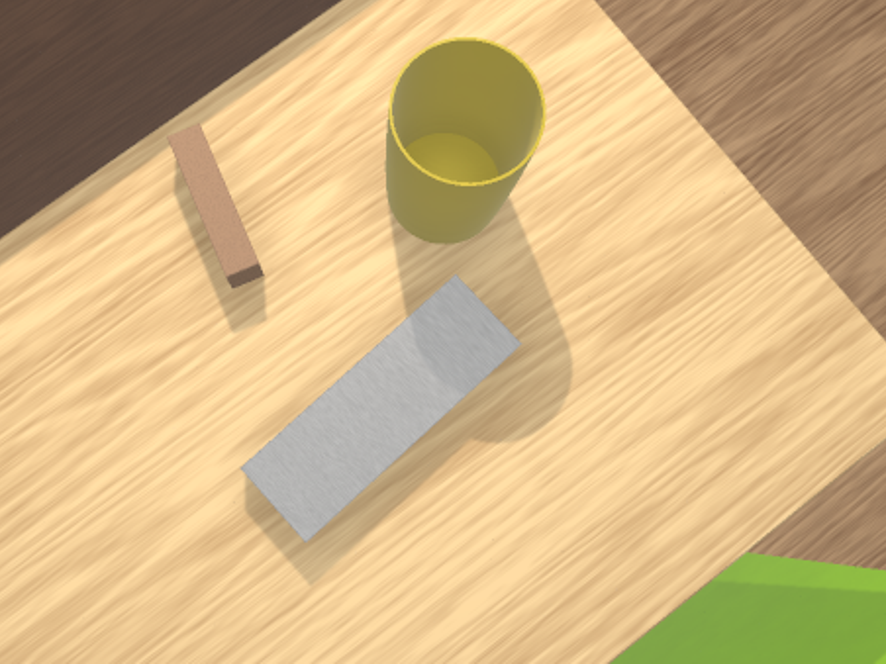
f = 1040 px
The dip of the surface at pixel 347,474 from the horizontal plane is 0 degrees.
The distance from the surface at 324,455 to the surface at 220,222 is 21.8 cm.
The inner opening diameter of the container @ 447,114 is 11.0 cm.
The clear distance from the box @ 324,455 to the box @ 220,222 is 11.8 cm.
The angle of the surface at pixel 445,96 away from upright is 2 degrees.
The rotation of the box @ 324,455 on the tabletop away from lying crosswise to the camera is 43 degrees.
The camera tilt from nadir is 10 degrees.
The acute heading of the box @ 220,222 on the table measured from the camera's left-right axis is 66 degrees.
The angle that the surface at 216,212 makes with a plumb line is 90 degrees.
